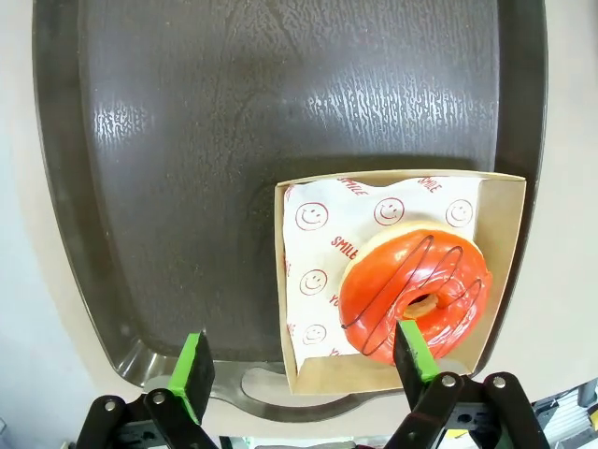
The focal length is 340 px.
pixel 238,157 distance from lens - 182 mm
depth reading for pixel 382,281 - 170 mm
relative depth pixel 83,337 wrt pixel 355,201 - 80 mm
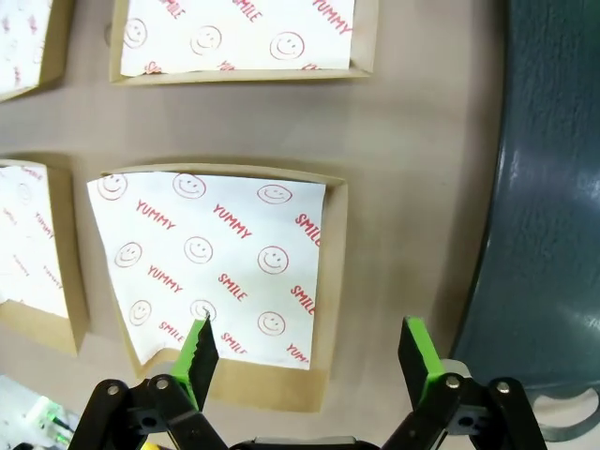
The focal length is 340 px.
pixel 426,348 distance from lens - 116 mm
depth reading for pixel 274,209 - 183 mm
